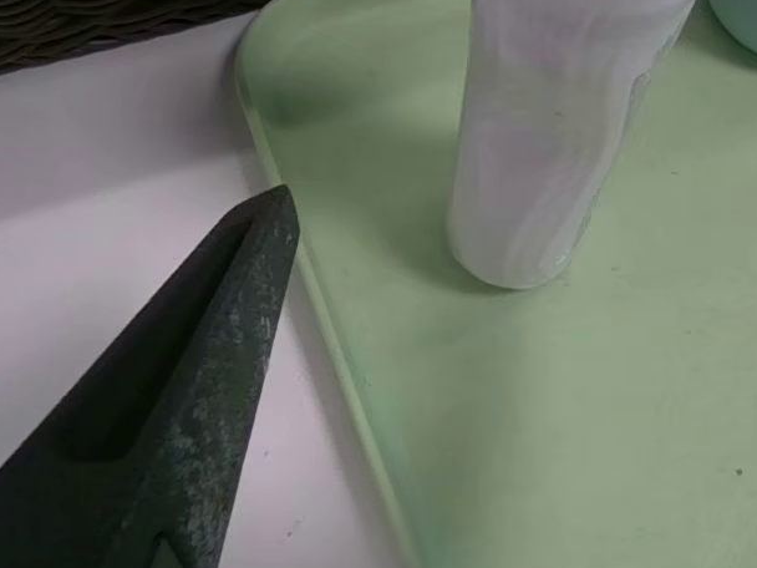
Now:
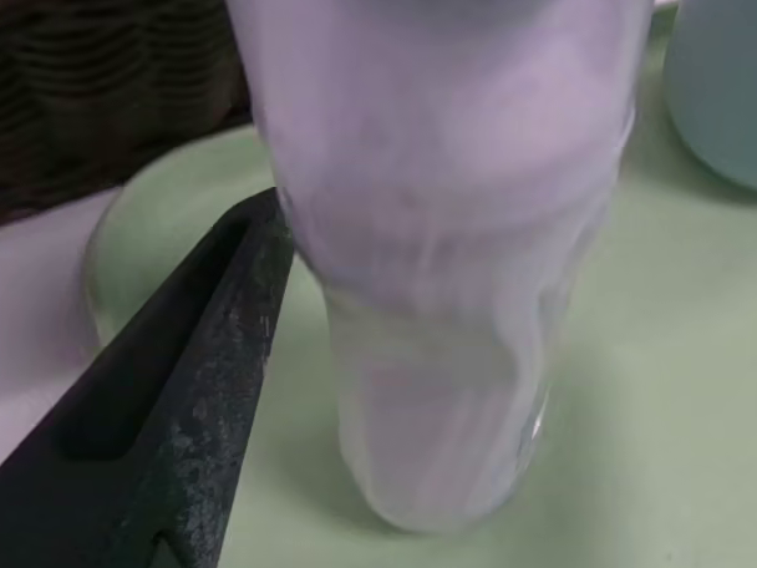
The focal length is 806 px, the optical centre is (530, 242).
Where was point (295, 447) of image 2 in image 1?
[398, 226]
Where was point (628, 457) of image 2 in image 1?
[653, 254]
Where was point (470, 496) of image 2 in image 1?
[542, 257]
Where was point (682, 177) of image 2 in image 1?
[711, 45]
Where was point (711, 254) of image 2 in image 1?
[730, 109]
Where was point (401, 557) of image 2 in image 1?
[479, 309]
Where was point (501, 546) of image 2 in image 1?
[554, 308]
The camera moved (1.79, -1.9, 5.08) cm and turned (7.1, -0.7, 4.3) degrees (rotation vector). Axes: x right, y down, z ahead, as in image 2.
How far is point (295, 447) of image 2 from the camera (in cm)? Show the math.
Match in image 1: (398, 226)
Lens distortion: small
Without the rotation = (398, 226) rotated by (-7.1, 0.7, -4.3) degrees = (410, 336)
Disparity in x = 410 - 295 = 115 px
Pixels from centre = 410 - 530 = -120 px
Depth = (focal length · move right - pixels from centre · move ahead) / disparity = (806 · 1.79 - (-120) · 5.08) / 115 = (1442.74 - (-609.6)) / 115 = 2052.34 / 115 = 17.8 cm
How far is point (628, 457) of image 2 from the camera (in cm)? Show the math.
Match in image 1: (653, 254)
Lens distortion: small
Without the rotation = (653, 254) rotated by (-7.1, 0.7, -4.3) degrees = (669, 345)
Disparity in y = 345 - 457 = -112 px
Pixels from centre = 345 - 242 = 103 px
Depth = (focal length · move down - pixels from centre · move ahead) / disparity = (806 · (-1.9) - 103 · 5.08) / (-112) = (-1531.4 - 523.24) / (-112) = -2054.64 / (-112) = 18.3 cm
